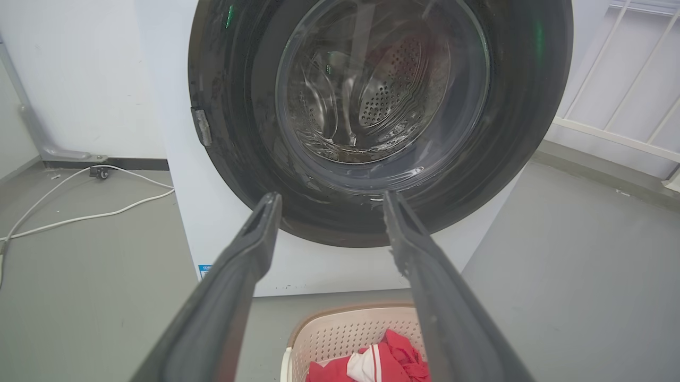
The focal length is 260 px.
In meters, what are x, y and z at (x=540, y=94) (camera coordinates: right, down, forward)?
(0.284, -0.125, 0.362)

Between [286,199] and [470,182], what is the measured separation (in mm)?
311

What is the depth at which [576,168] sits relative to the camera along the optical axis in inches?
56.23

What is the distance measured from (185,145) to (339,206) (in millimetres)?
254

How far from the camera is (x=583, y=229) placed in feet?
3.298

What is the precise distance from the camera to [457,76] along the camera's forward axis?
15.52 inches

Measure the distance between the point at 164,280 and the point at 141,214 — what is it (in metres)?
0.314

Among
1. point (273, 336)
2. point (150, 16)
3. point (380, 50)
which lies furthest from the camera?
point (273, 336)

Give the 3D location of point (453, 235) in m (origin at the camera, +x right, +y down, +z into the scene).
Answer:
(0.251, 0.118, 0.572)

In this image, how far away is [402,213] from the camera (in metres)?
0.089

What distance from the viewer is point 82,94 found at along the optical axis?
84.9cm

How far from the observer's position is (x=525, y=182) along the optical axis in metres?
1.285

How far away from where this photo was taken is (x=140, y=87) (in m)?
0.877

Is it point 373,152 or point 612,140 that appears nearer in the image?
point 373,152

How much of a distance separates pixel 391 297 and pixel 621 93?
5.688ft

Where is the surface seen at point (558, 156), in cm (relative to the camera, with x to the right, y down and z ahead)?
(127.4, -15.3, 148.5)

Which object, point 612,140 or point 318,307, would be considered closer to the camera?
point 318,307

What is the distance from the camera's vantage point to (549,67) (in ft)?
1.117

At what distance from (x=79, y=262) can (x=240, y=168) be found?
654 mm

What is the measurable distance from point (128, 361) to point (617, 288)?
1.318 meters

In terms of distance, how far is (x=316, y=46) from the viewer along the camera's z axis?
359 millimetres

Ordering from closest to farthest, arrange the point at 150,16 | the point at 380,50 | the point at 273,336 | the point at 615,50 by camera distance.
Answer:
the point at 150,16
the point at 380,50
the point at 273,336
the point at 615,50

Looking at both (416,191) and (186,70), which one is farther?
(416,191)
